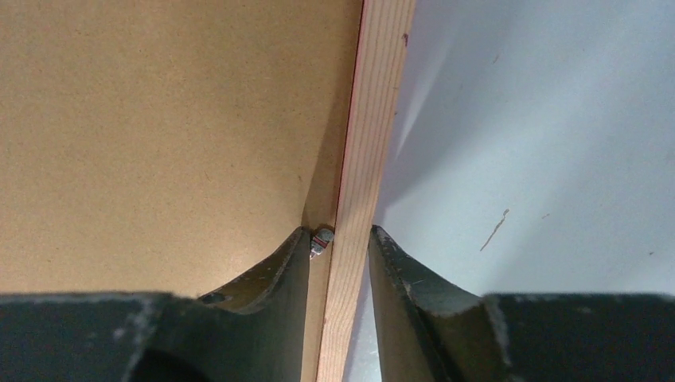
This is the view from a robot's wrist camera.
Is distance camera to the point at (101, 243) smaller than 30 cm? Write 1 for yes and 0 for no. 1
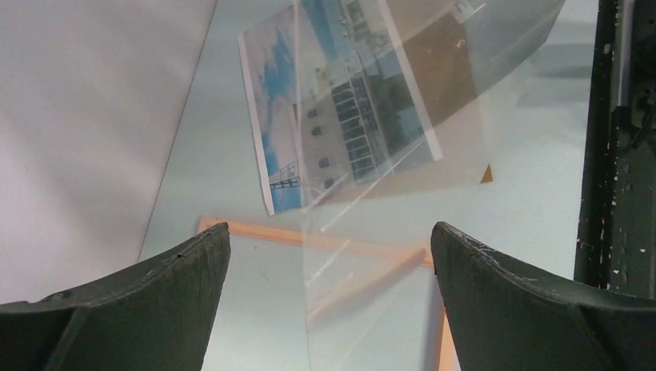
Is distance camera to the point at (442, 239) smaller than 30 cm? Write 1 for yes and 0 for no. 1
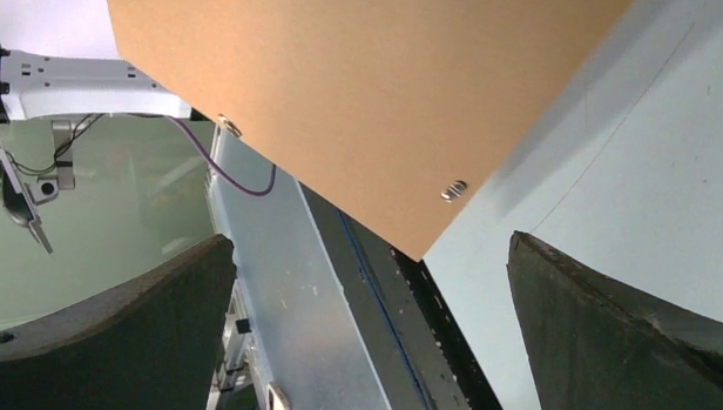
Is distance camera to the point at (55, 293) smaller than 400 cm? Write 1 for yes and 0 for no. 1
